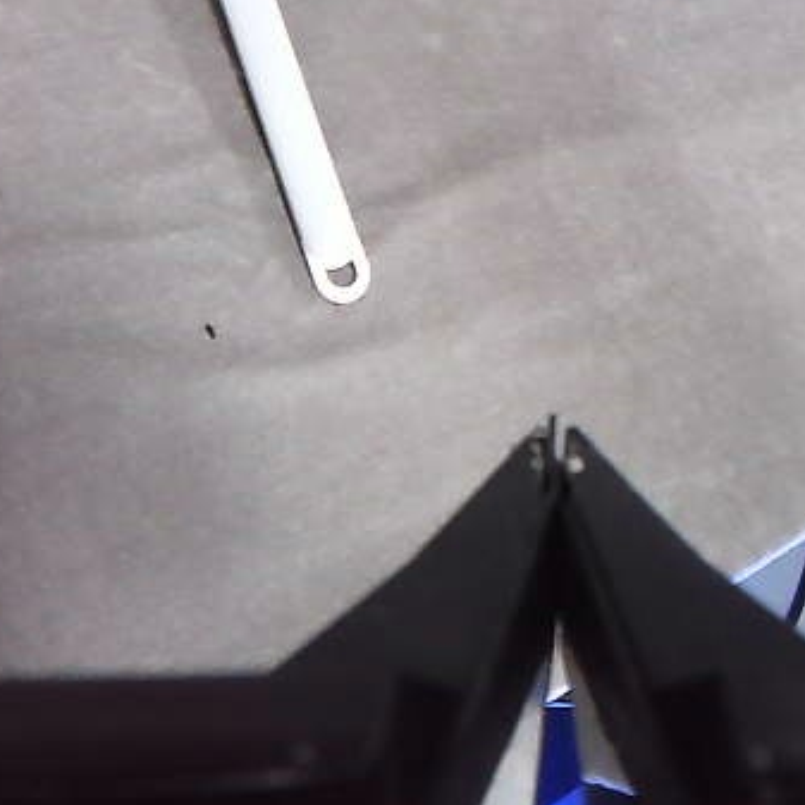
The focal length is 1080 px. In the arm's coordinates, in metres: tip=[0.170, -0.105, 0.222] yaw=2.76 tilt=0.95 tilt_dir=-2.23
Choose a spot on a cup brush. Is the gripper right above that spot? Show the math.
Cup brush: at (252, 27)
Spot straight below the gripper: (279, 713)
Offset right in the picture: about -0.042 m
Offset up in the picture: about 0.223 m
Picture right, in the arm's axes = (cos(yaw), sin(yaw)) = (cos(2.76), sin(2.76)) = (-0.928, 0.372)
Picture up, in the arm's axes = (-sin(yaw), cos(yaw)) = (-0.372, -0.928)
Move = offset right * picture right + offset up * picture up = -0.042 * (-0.928, 0.372) + 0.223 * (-0.372, -0.928) = (-0.044, -0.223) m
New position = tip + move = (0.170, -0.105) + (-0.044, -0.223) = (0.126, -0.328) m
Distance to move = sqrt((-0.044)^2 + (-0.223)^2) = 0.227 m
Lined up (within 0.02 m)? 0.227 >= 0.02, so no
